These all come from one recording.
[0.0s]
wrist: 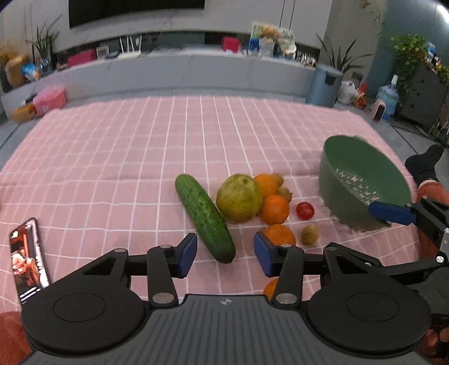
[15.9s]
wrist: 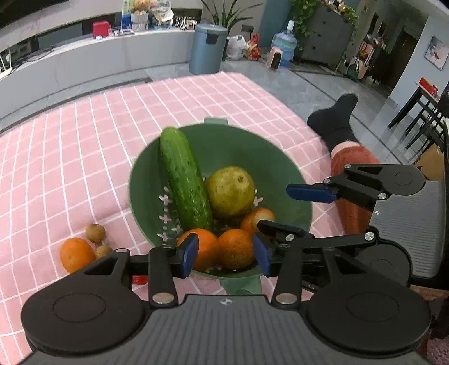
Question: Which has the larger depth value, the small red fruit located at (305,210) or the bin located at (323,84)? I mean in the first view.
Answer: bin

